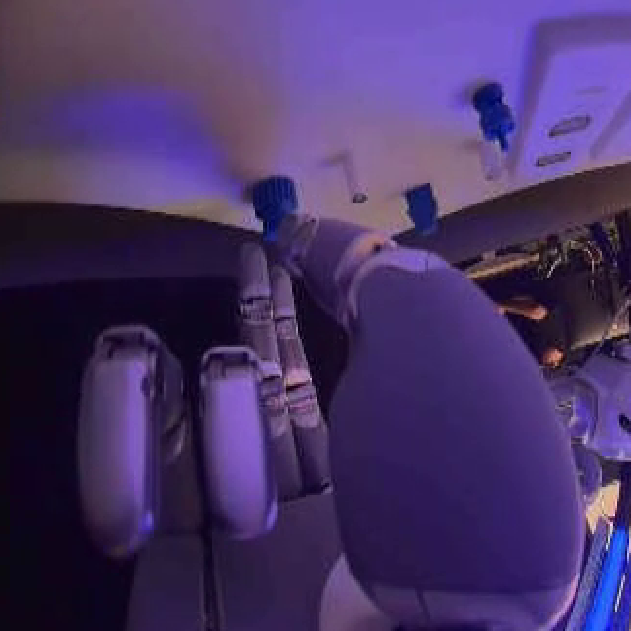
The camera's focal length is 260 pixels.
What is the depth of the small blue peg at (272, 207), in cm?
12.1
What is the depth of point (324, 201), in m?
0.15
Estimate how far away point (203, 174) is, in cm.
9.2
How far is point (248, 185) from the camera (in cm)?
11.2
